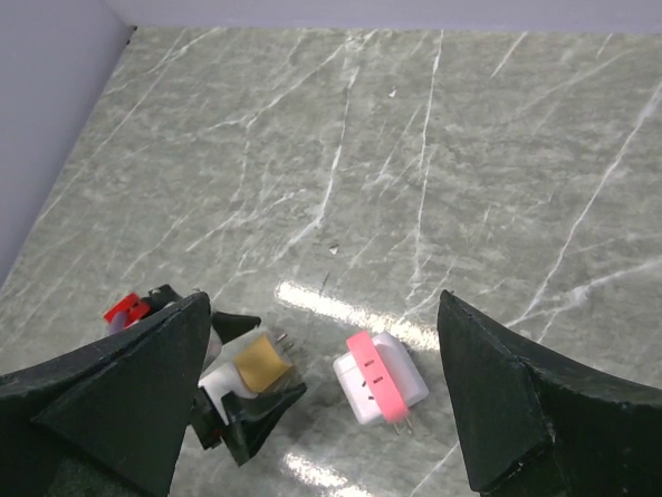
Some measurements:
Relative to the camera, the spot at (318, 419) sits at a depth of 41.7 cm.
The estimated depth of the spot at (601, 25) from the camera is 43.0 cm.
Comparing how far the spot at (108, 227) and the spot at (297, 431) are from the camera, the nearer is the spot at (297, 431).
